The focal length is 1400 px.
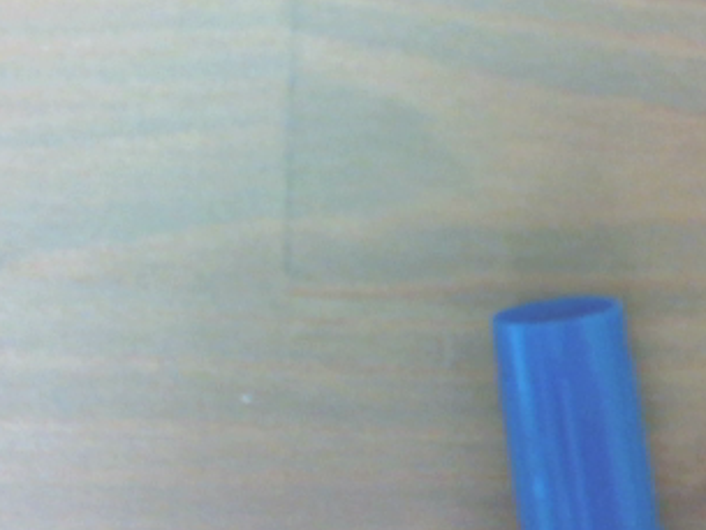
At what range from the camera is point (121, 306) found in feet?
0.480

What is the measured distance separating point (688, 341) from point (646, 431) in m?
0.010

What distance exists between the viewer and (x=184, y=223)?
0.474 ft

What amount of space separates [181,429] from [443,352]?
28 millimetres

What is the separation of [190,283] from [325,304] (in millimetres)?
14

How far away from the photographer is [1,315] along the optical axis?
147 millimetres

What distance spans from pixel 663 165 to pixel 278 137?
3.9 cm

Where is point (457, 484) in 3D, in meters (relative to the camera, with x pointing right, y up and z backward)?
(0.011, -0.023, -0.148)

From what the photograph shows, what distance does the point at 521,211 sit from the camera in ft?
0.467

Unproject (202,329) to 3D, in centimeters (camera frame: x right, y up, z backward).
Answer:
(-1.6, -0.7, -14.6)

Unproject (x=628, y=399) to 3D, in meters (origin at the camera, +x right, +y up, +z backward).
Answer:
(0.026, -0.013, -0.134)

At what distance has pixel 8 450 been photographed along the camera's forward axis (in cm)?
15.0

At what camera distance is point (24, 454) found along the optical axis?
0.150 metres

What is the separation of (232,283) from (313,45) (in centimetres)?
2.6

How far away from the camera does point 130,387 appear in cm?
14.8

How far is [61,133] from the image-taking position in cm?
14.4

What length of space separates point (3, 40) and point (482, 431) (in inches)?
2.49

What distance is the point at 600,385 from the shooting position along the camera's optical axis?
0.435 ft
